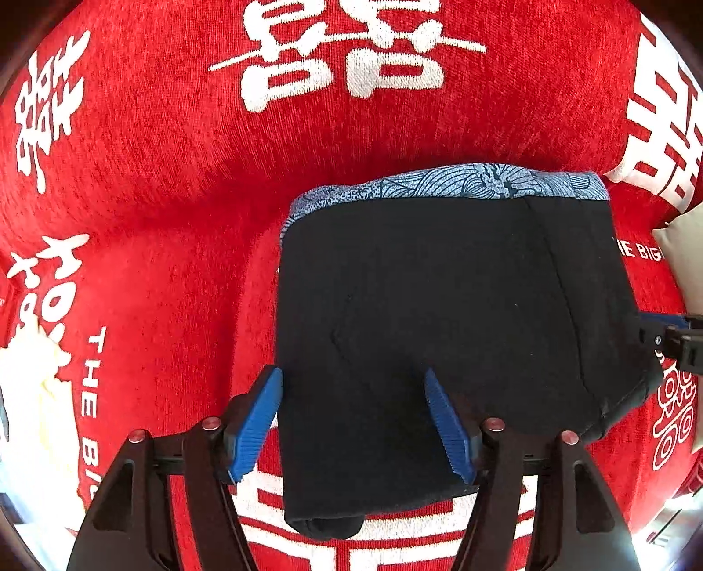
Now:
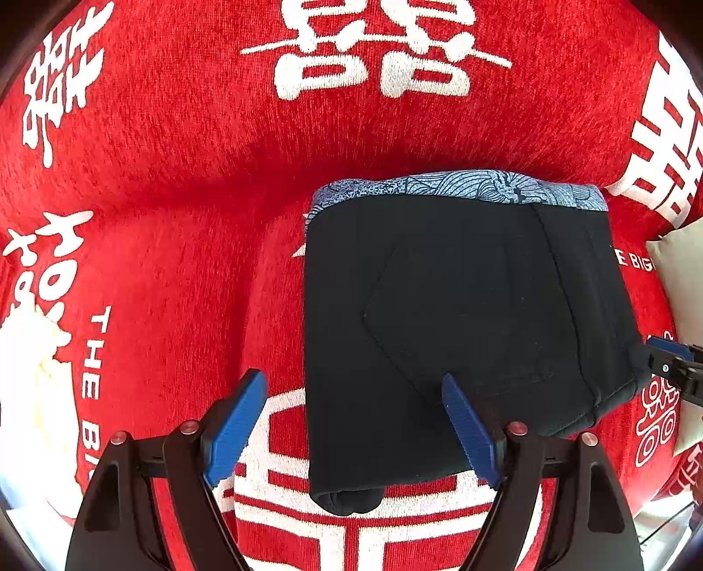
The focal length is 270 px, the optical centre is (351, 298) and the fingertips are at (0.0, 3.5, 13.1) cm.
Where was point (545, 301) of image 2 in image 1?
[539, 301]
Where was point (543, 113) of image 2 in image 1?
[527, 97]
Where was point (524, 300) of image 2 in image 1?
[515, 301]
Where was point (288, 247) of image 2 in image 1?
[273, 262]
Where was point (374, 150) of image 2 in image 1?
[352, 156]
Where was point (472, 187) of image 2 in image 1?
[456, 184]
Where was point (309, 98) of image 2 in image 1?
[277, 107]
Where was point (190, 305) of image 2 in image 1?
[179, 325]
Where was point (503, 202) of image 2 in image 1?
[492, 197]
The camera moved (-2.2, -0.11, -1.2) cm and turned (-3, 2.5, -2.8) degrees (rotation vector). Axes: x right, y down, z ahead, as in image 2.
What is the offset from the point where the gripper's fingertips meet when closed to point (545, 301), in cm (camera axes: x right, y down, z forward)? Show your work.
In image 1: (539, 301)
Lens distortion: too large to triangulate
Depth by eye ≈ 14.6 cm
Right of the camera ≈ 12.8 cm
Down from the camera ≈ 0.2 cm
Offset = (right, down, depth) - fingertips = (12.8, 0.2, 14.6) - (0.0, 3.5, 13.1) = (12.8, -3.3, 1.5) cm
Between the fingers? no
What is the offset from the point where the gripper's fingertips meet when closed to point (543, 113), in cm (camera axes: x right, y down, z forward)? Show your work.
In image 1: (527, 97)
Lens distortion: too large to triangulate
Depth by eye ≈ 14.1 cm
Right of the camera ≈ 16.0 cm
Down from the camera ≈ -15.5 cm
Offset = (right, down, depth) - fingertips = (16.0, -15.5, 14.1) - (0.0, 3.5, 13.1) = (16.0, -19.0, 1.0) cm
Between the fingers? no
